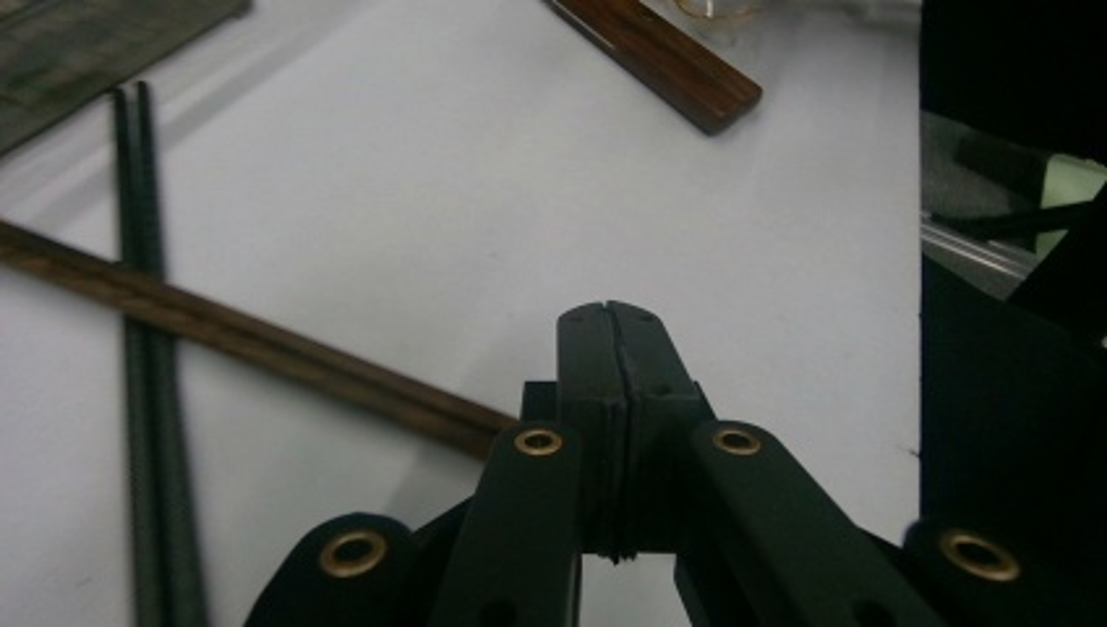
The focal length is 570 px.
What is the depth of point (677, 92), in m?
0.219
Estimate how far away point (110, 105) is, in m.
0.176
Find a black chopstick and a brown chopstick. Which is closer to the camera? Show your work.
Black chopstick: at (155, 573), depth ≈ 11.0 cm
Brown chopstick: at (445, 416), depth ≈ 14.0 cm
Depths: 11.0 < 14.0
Closer: black chopstick
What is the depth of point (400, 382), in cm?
14.2
